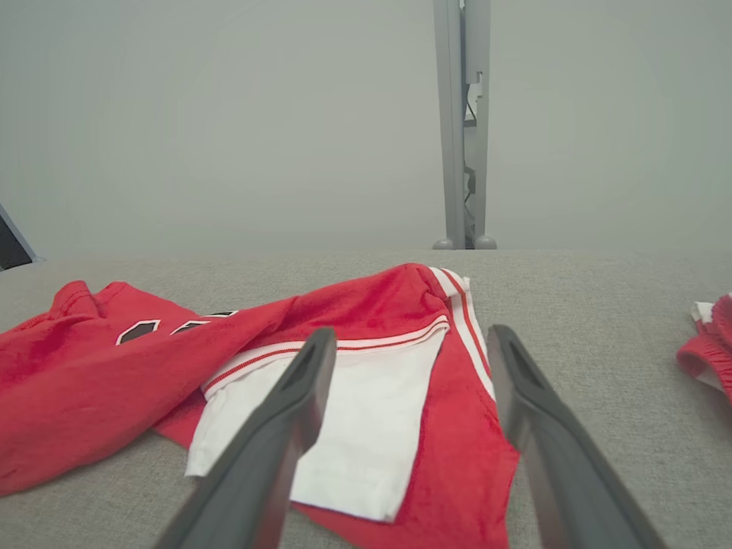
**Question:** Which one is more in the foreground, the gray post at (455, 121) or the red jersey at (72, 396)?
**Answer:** The red jersey.

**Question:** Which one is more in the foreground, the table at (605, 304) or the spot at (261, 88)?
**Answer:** The table at (605, 304).

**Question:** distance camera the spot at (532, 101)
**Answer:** 55.9 cm.

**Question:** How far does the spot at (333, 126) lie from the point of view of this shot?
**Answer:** 65.3 cm.

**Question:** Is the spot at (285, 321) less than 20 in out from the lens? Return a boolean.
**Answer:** True

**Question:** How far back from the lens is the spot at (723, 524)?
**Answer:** 13.1 cm.

